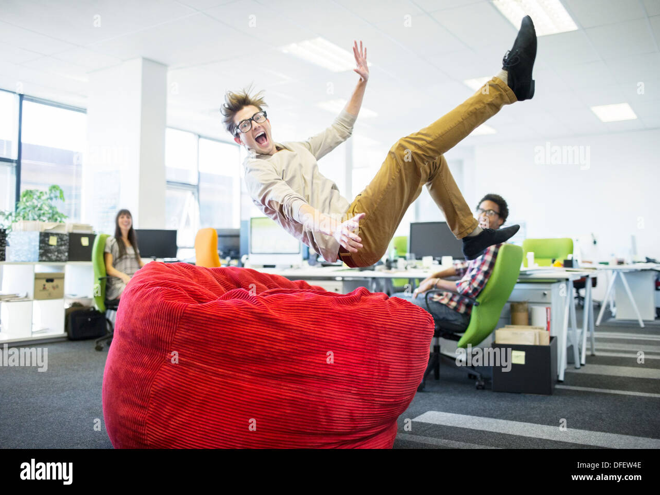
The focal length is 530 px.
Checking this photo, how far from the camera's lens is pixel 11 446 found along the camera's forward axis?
2344 millimetres

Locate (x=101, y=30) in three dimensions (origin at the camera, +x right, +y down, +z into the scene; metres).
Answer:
(-2.45, -2.32, 5.71)

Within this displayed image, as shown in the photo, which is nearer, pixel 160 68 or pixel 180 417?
pixel 180 417

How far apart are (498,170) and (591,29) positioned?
18.5ft

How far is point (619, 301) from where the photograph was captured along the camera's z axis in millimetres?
7849

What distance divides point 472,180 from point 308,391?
35.4 feet

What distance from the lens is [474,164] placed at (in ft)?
38.1

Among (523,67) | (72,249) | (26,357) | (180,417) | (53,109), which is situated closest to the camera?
(180,417)

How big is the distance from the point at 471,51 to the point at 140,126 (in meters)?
4.07

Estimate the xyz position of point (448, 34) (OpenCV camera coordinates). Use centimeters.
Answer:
(130, -233, 584)

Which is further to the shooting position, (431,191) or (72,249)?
(72,249)

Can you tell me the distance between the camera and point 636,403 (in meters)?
3.22

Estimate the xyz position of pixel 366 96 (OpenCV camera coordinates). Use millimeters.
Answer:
(566, -2330, 8202)

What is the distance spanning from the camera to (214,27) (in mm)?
5631

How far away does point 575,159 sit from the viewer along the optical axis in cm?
1046

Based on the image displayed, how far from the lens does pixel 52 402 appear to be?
3.22 m

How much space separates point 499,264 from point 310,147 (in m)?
1.47

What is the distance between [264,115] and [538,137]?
31.3ft

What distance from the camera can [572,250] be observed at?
6097 mm

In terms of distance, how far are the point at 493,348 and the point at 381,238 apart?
1669mm

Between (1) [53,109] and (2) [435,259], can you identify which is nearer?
(2) [435,259]

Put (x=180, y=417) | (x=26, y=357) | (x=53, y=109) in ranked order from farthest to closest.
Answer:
(x=53, y=109)
(x=26, y=357)
(x=180, y=417)

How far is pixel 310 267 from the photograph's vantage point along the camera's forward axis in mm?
5594
